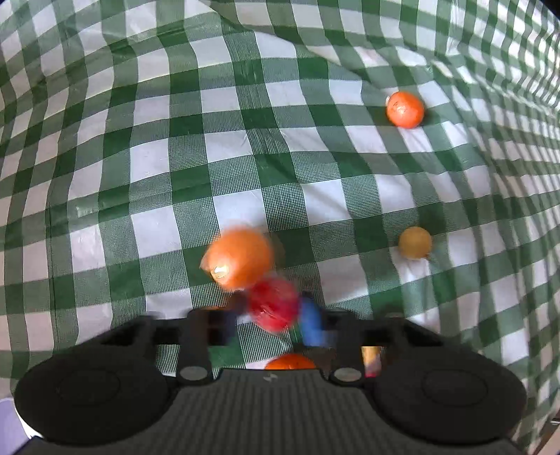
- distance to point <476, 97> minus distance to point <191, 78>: 4.4 cm
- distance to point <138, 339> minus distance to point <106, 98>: -11.7 cm
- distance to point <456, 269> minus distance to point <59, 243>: 3.5 cm
